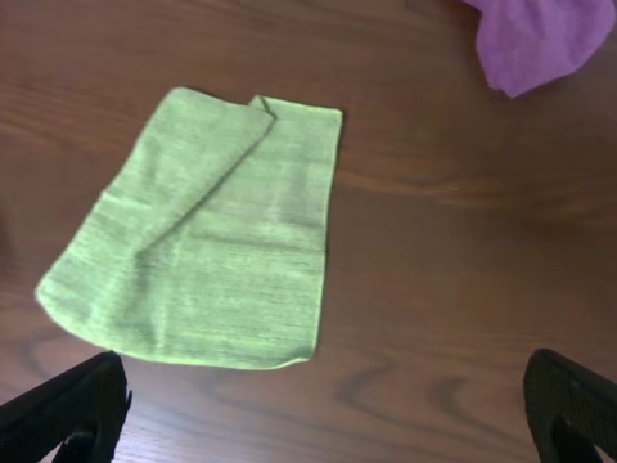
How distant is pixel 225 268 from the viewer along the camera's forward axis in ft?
1.45

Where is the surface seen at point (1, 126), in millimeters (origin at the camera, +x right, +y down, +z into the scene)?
(-355, -122, 488)

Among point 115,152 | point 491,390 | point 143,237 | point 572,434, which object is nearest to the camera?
point 572,434

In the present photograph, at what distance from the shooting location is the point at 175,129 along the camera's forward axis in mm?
479

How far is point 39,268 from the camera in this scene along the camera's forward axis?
44.8 cm

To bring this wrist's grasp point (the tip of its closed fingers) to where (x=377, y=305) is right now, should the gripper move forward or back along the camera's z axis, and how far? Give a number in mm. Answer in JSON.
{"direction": "forward", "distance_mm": 336}

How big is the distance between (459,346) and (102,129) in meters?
0.46

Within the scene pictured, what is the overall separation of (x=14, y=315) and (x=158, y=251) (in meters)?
0.16

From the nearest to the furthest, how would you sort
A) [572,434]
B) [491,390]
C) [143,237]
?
[572,434] → [491,390] → [143,237]

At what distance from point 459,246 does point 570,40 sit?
26.7cm

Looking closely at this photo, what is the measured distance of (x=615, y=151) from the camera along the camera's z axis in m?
0.46

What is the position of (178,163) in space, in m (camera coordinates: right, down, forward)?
(-0.146, -0.076, 0.471)

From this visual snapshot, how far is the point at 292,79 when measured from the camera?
49.3cm

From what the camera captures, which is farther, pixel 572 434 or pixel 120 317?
pixel 120 317

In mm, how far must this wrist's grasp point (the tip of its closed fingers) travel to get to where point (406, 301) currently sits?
352

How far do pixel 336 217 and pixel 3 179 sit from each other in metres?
0.38

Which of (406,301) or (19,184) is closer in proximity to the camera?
(406,301)

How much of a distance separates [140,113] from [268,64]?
0.524 ft

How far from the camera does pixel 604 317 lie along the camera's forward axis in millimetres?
422

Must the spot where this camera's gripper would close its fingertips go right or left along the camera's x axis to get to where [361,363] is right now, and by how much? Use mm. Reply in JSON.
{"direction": "right", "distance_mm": 52}

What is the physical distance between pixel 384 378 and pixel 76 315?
0.31m

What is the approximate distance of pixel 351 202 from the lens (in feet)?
1.50

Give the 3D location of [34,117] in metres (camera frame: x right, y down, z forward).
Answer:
(-0.320, -0.133, 0.489)

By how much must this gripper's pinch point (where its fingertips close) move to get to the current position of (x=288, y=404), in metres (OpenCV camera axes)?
(-0.022, 0.136, 0.316)

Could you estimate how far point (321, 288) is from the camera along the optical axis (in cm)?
43.6

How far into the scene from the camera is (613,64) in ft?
1.60

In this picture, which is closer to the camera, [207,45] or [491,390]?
[491,390]
